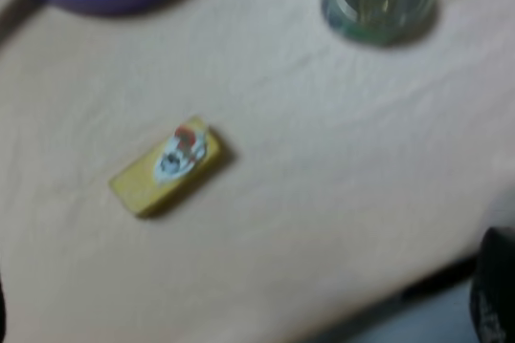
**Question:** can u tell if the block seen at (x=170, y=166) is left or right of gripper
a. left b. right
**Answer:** a.

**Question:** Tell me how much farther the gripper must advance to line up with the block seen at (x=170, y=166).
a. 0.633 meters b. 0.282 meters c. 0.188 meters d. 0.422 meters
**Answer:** c.

